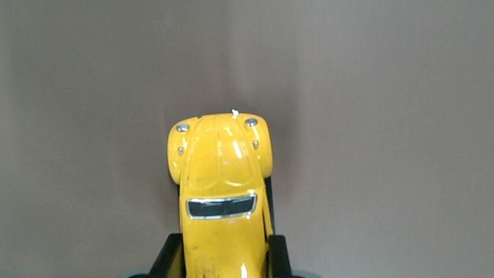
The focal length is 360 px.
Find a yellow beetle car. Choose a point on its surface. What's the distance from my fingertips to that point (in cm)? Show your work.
Where the fingertips would meet: pixel (228, 255), depth ≈ 16.4 cm
Yellow beetle car: pixel (219, 154), depth ≈ 14.8 cm
Forward = object depth - fingertip depth = 14.8 - 16.4 = -1.6 cm
Right of the fingertips ≈ -0.3 cm
Down from the fingertips ≈ -4.8 cm
Total distance = sqrt(forward^2 + right^2 + down^2) = sqrt((-1.6)^2 + (-0.3)^2 + (-4.8)^2) = 5.1 cm
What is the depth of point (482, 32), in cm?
17.3
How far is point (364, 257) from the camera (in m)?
0.18
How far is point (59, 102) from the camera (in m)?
0.17
